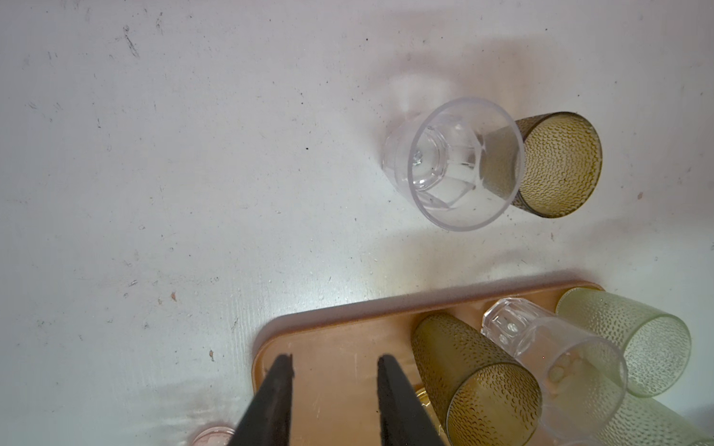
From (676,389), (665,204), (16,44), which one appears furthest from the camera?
(676,389)

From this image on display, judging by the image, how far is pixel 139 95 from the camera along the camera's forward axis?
236 mm

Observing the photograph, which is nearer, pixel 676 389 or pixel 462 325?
pixel 462 325

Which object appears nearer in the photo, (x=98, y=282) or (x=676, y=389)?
(x=98, y=282)

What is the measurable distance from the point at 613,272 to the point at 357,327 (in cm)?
29.4

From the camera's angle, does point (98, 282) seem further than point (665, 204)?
No

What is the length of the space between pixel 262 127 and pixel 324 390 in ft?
0.80

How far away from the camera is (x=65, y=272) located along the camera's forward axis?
0.26 metres

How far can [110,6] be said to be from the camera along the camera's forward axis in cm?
21.8

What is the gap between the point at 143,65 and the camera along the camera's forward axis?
9.12 inches

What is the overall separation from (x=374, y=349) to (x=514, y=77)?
28.0 centimetres

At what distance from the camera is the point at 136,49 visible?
0.23 m

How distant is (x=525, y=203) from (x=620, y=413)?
213 millimetres

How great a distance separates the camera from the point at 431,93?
0.29 meters

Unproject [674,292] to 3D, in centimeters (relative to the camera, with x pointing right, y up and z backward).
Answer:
(36.9, -7.3, -41.0)

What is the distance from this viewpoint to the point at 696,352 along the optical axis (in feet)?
1.44

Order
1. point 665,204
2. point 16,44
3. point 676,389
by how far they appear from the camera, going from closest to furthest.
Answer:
point 16,44 → point 665,204 → point 676,389

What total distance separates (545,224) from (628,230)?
104 millimetres

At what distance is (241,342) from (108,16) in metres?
0.28

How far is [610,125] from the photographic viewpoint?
0.34 meters

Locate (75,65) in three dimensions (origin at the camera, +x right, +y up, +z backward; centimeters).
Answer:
(-21.6, 11.3, -22.1)

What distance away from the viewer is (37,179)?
234 mm

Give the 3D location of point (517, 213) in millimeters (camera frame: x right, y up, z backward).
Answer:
(162, 11, -339)
